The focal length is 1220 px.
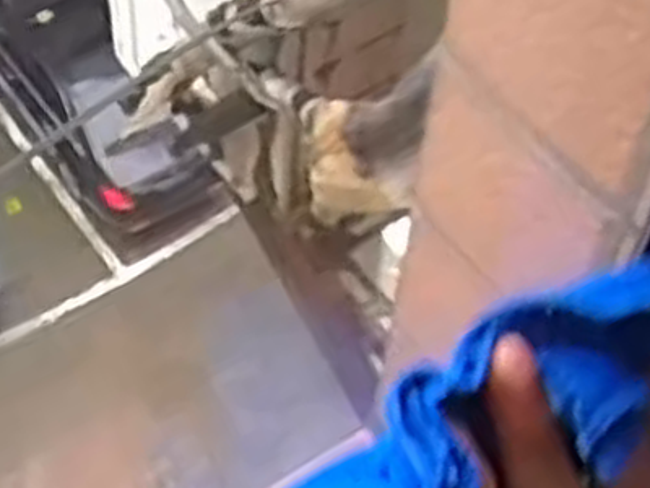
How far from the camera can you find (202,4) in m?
0.828

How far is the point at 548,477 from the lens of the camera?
0.331 meters

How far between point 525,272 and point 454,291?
7.6 cm

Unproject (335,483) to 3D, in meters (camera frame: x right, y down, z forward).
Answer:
(0.002, 0.058, 0.299)

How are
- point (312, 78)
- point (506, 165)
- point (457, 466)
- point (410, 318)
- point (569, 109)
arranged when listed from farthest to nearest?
point (312, 78) > point (410, 318) > point (506, 165) > point (569, 109) > point (457, 466)

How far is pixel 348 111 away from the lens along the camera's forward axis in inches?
25.62

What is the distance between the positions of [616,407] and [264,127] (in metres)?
0.596

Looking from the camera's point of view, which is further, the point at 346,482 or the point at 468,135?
the point at 468,135

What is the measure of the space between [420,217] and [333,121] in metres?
0.105

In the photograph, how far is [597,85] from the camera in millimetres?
420

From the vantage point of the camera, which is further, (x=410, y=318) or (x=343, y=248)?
(x=343, y=248)

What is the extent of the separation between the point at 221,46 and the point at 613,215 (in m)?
0.382

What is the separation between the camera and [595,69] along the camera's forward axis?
416 millimetres

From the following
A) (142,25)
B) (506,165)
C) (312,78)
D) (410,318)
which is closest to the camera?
(506,165)

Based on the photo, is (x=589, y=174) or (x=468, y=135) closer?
(x=589, y=174)

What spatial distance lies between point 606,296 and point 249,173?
0.631m

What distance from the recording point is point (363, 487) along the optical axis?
0.295m

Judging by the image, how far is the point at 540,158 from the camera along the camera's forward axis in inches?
18.38

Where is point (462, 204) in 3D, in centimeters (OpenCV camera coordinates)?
(6.0, -1.7, 53.3)

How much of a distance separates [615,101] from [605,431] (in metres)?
0.144

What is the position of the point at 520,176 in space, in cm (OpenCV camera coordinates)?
(7.7, -2.7, 48.4)

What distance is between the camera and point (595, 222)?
46.1 centimetres

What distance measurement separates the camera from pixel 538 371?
31.6 centimetres
